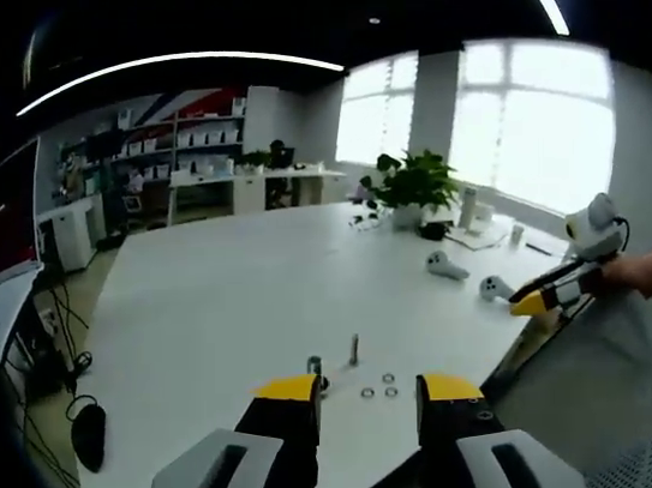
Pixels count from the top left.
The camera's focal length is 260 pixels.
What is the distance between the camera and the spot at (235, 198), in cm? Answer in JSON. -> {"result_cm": 299.2}
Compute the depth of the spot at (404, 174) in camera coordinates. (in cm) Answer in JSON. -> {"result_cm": 102.0}
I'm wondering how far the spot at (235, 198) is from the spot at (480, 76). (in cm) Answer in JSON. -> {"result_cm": 329.4}
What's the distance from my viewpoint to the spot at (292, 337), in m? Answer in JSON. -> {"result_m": 0.429}
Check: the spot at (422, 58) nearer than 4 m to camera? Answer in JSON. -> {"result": true}
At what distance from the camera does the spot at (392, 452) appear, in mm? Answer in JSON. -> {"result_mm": 221}
